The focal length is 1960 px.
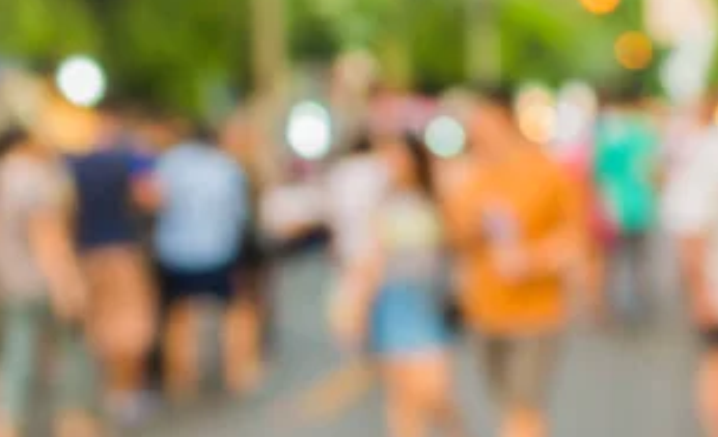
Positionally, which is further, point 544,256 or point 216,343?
point 216,343

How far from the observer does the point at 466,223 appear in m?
7.88

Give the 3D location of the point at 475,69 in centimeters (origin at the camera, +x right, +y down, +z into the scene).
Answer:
(448, -570, 7520)

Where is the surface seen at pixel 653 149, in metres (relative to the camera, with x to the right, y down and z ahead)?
(2.45, -0.57, 16.30)

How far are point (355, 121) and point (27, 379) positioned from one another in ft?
11.1

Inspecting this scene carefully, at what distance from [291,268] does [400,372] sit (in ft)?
53.1

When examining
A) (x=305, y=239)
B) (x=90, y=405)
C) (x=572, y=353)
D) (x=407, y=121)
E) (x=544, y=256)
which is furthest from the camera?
(x=305, y=239)

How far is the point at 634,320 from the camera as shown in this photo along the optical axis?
54.3ft

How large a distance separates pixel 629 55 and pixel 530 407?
12.7 meters

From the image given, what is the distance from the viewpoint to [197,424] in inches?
448

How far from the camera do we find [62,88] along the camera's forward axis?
10937mm

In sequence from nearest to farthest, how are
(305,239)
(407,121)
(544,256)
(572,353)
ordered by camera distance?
(544,256), (407,121), (572,353), (305,239)

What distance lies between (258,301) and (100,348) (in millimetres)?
2326

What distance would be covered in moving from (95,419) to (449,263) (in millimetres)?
3545

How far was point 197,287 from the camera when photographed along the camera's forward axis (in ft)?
40.8

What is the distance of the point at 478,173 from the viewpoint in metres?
7.91

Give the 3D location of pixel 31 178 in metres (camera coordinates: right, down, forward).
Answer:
(-1.69, -0.21, 10.12)

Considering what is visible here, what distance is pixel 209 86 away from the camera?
41776 millimetres

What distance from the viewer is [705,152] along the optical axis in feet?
28.5

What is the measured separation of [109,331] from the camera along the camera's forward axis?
1186 centimetres

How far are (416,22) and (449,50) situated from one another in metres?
7.46

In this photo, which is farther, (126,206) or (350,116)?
(350,116)

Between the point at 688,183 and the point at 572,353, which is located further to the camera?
the point at 572,353
